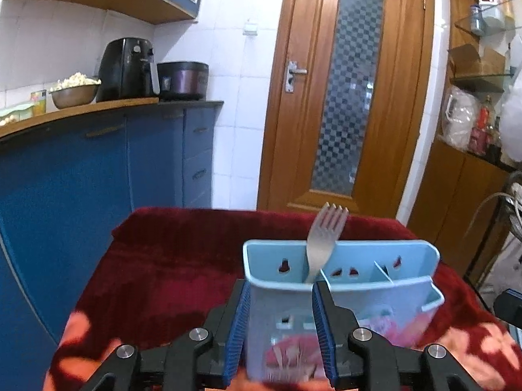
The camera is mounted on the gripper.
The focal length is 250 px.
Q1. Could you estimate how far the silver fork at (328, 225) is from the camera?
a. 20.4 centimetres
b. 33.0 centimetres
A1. a. 20.4 centimetres

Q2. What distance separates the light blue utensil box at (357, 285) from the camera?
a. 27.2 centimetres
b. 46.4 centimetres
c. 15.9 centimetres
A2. c. 15.9 centimetres

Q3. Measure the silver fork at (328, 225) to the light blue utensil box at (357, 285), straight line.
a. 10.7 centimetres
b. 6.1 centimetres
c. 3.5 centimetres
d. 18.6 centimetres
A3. b. 6.1 centimetres

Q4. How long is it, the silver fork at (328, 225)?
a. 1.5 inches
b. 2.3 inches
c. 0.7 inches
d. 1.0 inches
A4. b. 2.3 inches

